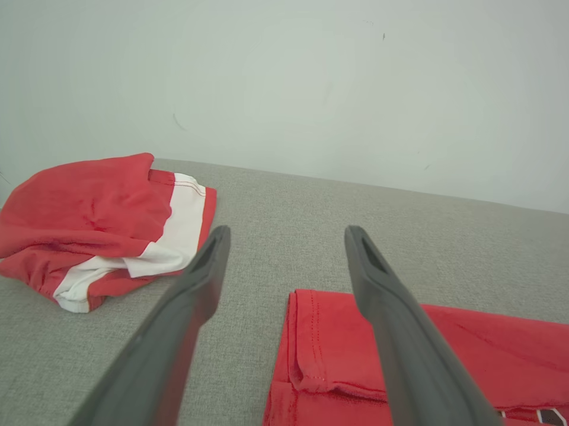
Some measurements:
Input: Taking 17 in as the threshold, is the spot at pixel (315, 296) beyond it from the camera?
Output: no
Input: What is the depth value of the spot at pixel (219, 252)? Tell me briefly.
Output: About 3.6 in.
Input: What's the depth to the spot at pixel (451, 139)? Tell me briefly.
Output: 24.0 in, roughly.
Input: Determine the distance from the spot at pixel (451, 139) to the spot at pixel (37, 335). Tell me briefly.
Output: My estimate is 28.2 in.
